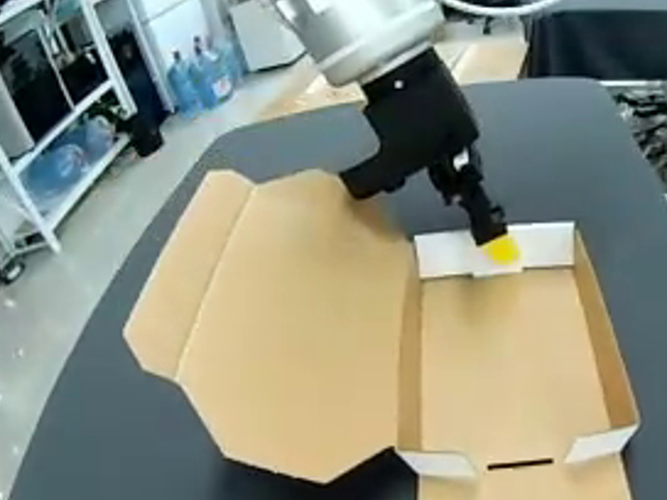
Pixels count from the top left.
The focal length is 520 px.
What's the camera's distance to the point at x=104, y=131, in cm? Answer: It's about 334.2 cm away.
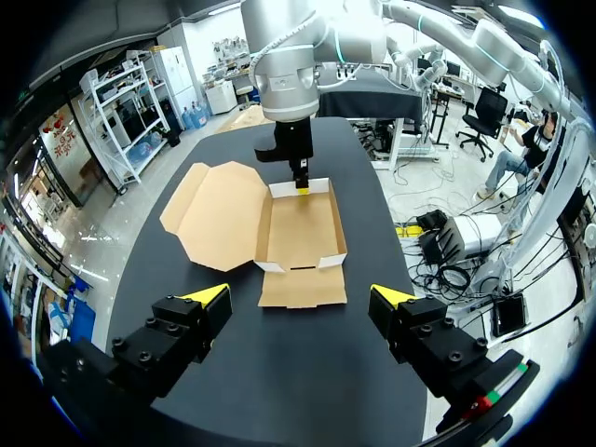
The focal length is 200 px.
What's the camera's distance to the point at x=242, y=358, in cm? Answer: It's about 24.7 cm away.
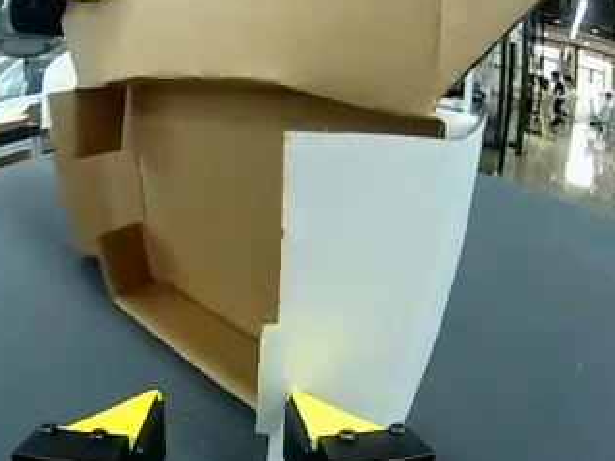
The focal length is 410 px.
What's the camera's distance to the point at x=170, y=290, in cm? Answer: It's about 25.9 cm away.
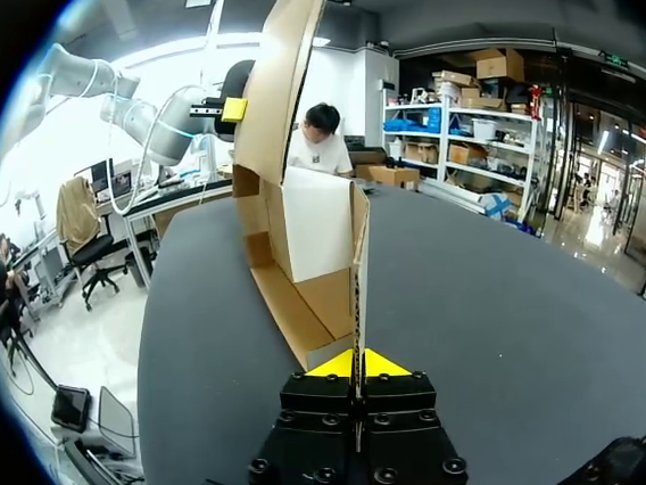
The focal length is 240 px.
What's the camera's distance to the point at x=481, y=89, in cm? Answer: It's about 180.8 cm away.
